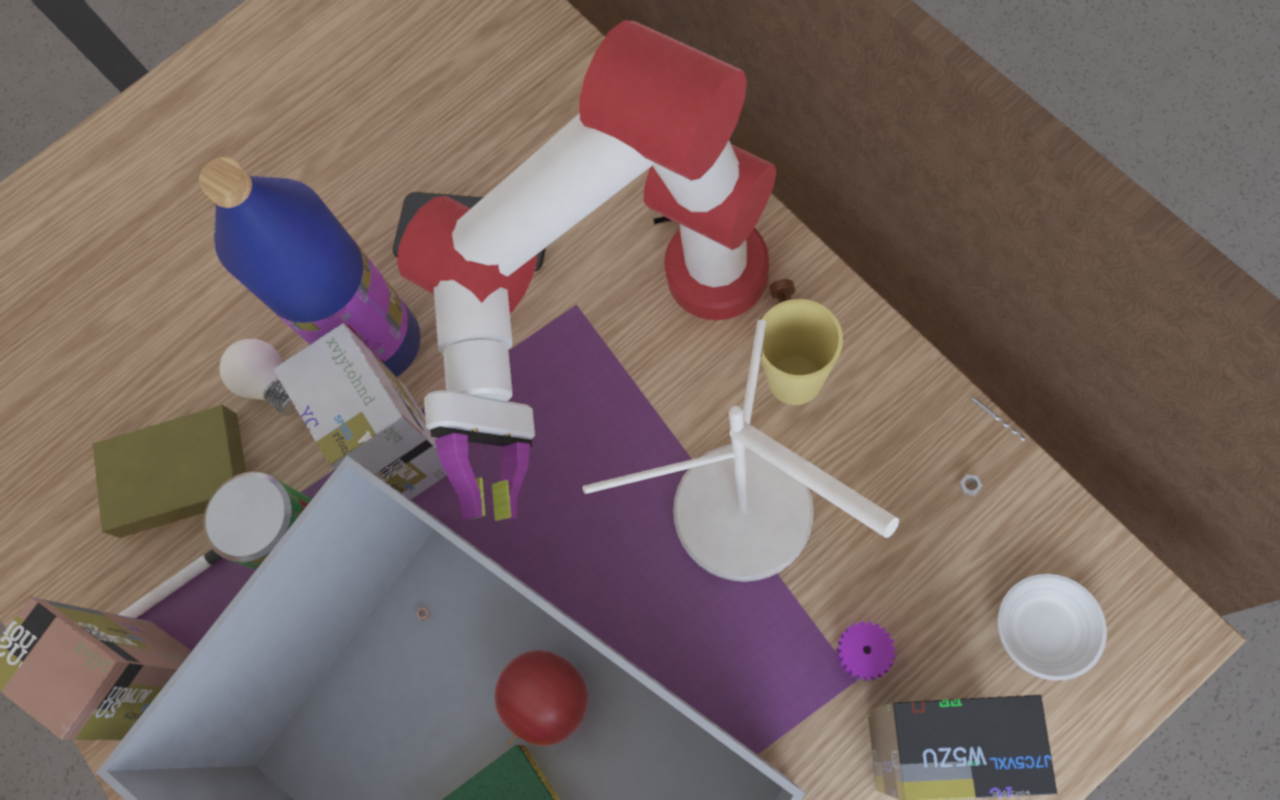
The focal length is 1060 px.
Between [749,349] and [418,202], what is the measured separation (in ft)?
1.18

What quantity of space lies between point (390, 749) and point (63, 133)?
6.381 feet

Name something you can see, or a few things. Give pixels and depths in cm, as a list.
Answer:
- box (962, 748): 68.7 cm
- marker (171, 584): 95.1 cm

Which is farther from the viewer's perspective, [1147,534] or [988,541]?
[1147,534]

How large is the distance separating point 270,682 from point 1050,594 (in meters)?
0.63

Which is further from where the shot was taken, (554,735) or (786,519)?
(786,519)

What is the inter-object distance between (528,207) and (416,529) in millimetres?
328

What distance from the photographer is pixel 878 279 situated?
1159 millimetres

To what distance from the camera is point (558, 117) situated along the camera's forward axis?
1074mm

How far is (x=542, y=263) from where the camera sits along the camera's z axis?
1.02m

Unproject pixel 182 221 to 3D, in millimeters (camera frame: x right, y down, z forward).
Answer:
(-466, -182, 1083)

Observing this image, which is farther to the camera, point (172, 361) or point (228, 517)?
point (172, 361)

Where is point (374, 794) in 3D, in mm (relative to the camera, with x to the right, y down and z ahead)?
(-221, 328, 885)

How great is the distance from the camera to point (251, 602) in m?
0.74

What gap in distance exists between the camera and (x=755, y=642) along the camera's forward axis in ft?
2.93

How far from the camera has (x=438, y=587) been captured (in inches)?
36.74

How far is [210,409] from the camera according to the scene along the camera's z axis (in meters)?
0.98

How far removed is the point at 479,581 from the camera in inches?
36.65
